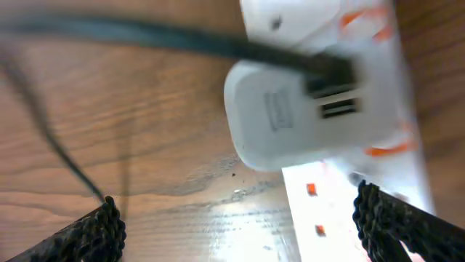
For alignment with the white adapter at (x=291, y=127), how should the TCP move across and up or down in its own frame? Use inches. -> It's 0.9 in right and 1.3 in up.
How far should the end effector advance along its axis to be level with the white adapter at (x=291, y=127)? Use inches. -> 0.5 in from the fingertips.
